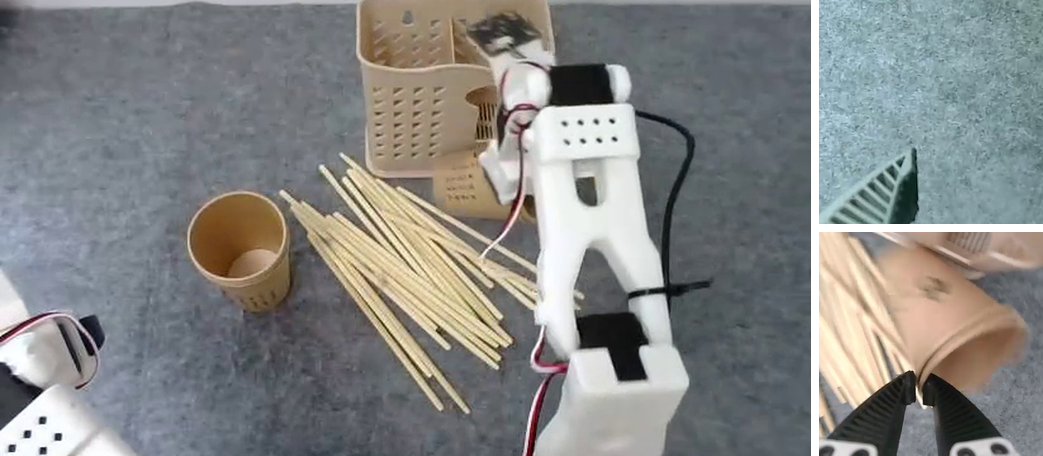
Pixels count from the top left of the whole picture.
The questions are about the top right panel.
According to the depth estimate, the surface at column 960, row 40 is 23.3cm from the camera.
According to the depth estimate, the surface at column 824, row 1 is 25.4cm from the camera.
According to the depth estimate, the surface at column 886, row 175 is 11.7cm from the camera.
